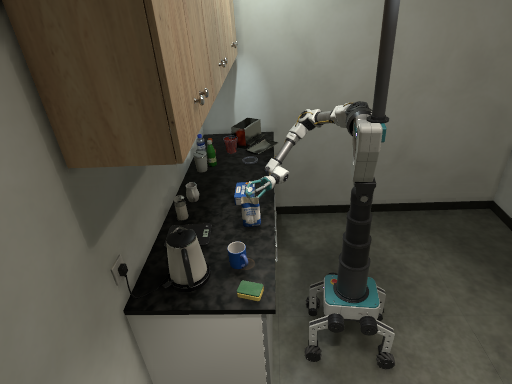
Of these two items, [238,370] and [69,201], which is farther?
[238,370]

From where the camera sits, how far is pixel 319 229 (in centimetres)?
304.7

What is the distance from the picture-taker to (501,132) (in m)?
2.780

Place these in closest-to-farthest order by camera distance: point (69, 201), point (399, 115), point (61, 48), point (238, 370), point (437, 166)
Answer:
1. point (61, 48)
2. point (69, 201)
3. point (238, 370)
4. point (399, 115)
5. point (437, 166)

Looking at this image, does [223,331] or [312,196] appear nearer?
[223,331]

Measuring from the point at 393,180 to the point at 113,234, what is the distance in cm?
253.1

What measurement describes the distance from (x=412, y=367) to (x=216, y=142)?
201.5 centimetres

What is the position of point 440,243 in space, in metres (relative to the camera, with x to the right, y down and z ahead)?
(1.524, 0.425, 2.791)

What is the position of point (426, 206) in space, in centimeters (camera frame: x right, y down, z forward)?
(159.9, 13.6, 316.9)

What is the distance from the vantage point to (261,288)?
1339 mm

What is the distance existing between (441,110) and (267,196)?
1731 millimetres

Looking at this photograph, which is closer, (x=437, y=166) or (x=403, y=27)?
(x=403, y=27)

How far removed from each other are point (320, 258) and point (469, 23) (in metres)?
2.014

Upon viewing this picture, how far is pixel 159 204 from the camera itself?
1.773 meters

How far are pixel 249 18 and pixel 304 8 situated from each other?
39.2 centimetres

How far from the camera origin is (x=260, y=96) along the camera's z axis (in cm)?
270.6

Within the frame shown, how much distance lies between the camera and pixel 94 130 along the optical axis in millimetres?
938

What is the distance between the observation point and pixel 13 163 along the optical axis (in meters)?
0.802

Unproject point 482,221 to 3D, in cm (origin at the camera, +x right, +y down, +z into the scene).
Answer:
(201.2, 26.2, 300.2)

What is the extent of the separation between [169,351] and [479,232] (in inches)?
106.46

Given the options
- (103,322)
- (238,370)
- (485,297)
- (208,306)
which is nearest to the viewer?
(103,322)

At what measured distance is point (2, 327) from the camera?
0.755 meters

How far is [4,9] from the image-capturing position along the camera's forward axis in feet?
2.589
